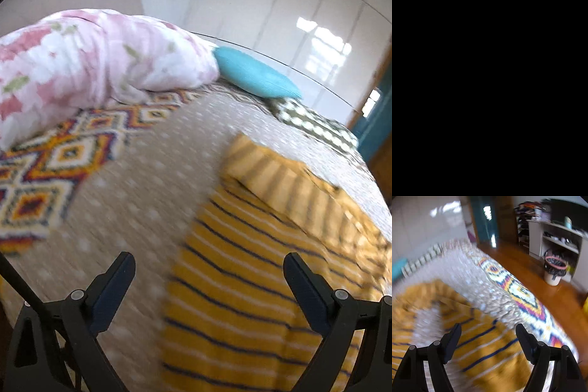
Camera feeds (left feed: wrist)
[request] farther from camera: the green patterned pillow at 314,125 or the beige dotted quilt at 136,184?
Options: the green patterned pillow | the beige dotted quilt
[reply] the green patterned pillow
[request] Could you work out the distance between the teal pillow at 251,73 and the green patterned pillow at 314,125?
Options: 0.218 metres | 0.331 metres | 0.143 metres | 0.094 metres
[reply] 0.331 metres
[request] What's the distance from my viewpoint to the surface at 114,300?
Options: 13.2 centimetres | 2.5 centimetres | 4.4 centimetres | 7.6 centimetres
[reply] 7.6 centimetres
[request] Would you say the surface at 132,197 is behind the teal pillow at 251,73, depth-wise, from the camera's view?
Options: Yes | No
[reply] No
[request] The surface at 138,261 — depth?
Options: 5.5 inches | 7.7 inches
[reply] 7.7 inches
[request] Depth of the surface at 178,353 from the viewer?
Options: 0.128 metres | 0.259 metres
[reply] 0.128 metres
